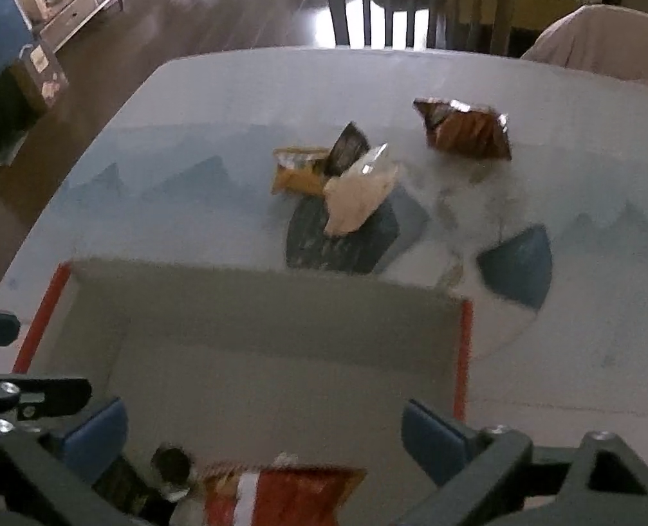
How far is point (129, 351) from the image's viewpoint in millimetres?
372

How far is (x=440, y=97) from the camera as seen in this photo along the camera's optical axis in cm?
53.0

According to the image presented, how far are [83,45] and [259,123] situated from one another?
257.0 cm

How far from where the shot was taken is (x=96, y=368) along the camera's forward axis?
34.4 cm

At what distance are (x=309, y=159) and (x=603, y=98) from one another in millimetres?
396

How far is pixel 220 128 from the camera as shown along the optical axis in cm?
53.6

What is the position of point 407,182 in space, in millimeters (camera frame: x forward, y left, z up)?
(454, -81, 78)

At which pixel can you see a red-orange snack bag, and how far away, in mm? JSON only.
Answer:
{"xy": [282, 498], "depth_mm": 226}

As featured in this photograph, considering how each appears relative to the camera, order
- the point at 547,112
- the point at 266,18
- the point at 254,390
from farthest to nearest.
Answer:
1. the point at 266,18
2. the point at 547,112
3. the point at 254,390

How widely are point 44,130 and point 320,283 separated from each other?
2190 millimetres

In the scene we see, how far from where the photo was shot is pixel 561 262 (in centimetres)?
38.6

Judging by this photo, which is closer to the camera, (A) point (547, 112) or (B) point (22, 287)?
(B) point (22, 287)

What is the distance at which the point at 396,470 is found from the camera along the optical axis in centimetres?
30.1

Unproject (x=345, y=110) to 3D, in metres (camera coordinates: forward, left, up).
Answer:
(0.530, -0.027, 0.174)

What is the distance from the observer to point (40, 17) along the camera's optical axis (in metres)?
1.966

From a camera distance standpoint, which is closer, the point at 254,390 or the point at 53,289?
the point at 53,289

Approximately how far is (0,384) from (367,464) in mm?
240

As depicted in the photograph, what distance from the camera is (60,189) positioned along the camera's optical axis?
0.516 m
